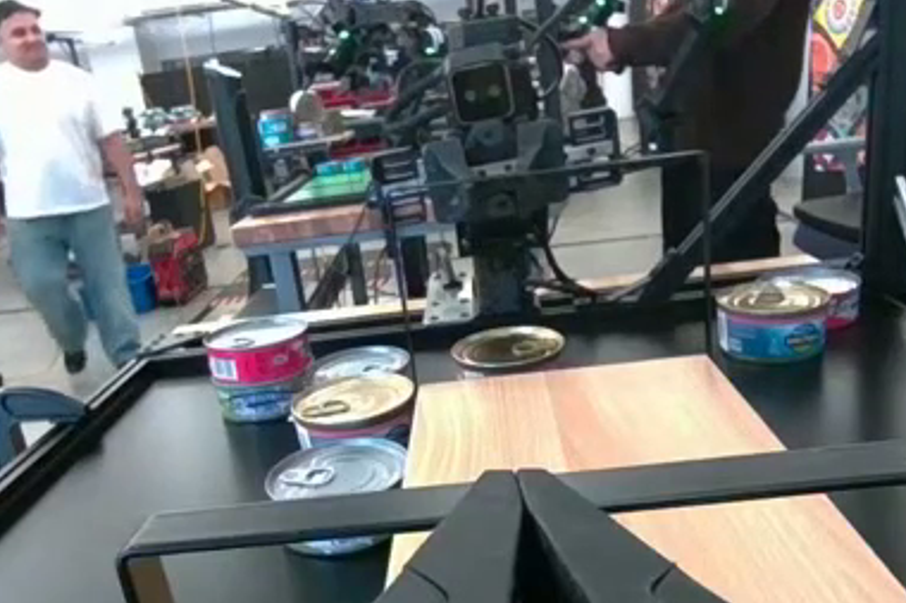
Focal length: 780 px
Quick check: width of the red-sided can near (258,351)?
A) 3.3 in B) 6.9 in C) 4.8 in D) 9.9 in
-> A
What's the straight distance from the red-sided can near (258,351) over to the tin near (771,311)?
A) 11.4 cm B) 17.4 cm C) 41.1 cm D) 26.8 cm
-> C
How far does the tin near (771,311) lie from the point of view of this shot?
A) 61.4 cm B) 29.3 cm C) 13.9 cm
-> A
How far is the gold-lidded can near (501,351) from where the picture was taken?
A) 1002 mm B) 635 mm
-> B
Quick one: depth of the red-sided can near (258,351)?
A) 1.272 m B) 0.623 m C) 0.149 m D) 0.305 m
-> B
